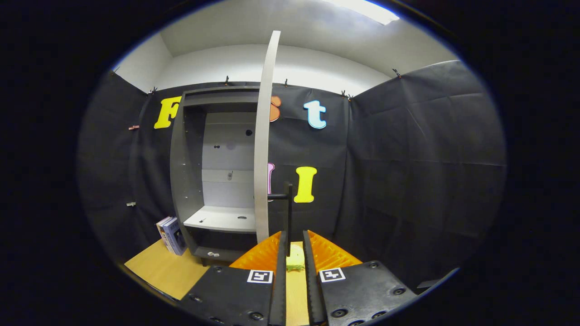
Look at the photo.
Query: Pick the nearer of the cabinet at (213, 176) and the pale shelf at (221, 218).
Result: the pale shelf
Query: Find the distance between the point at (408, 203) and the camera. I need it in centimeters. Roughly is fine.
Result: 59 cm
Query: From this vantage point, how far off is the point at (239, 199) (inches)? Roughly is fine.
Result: 29 in
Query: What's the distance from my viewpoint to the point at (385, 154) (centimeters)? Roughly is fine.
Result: 76 cm
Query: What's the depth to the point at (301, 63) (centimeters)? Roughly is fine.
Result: 101 cm
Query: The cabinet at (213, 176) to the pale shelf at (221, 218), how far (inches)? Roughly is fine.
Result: 11 in
